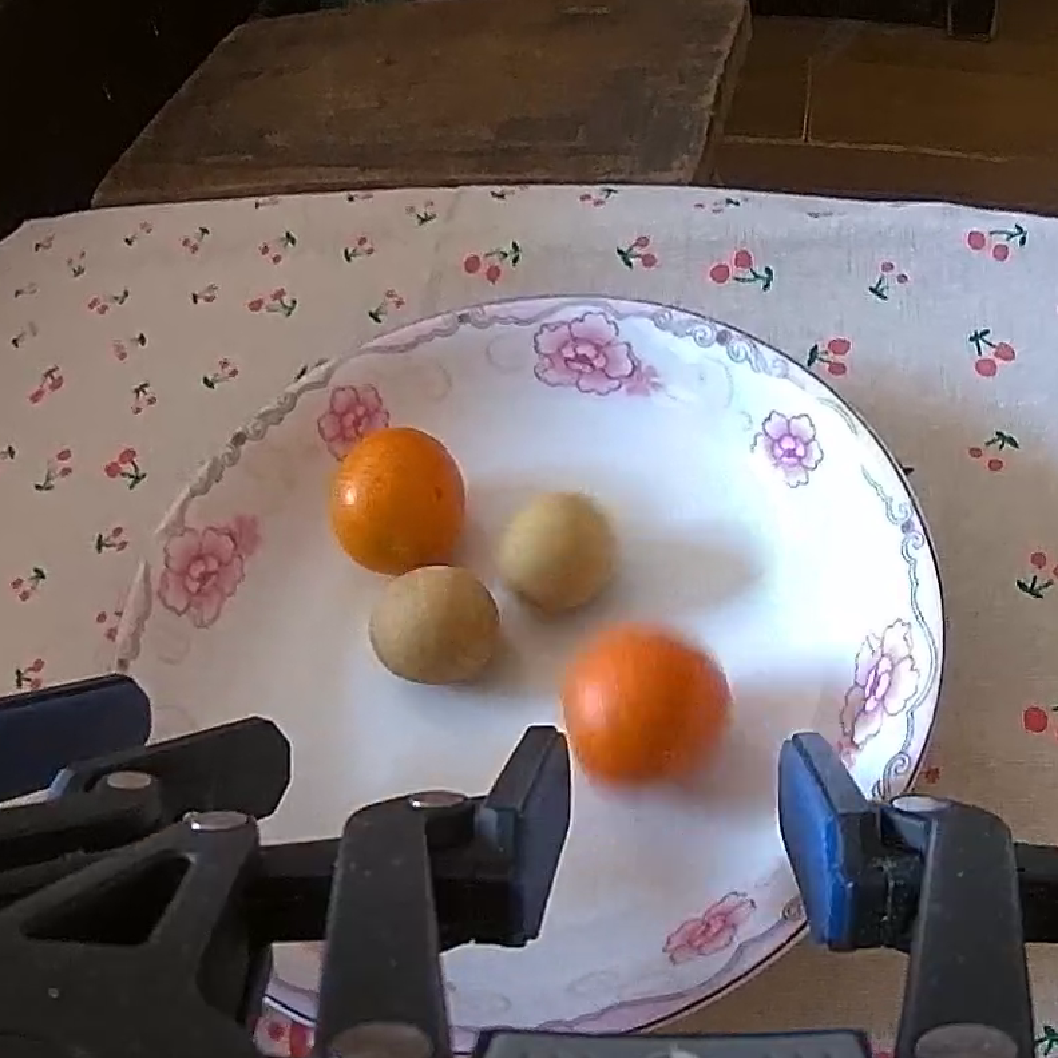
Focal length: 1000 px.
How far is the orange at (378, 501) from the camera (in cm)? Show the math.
True size: about 3.2 cm
Endpoints: (331, 501), (464, 501)
Size in pixels = 464 - 331 = 133 px
Distance = focal length * true size / size in pixels = 1000 * 3.2 / 133 = 24.1 cm
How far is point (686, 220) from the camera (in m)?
0.309
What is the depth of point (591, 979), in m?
0.170
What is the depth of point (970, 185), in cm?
70.9
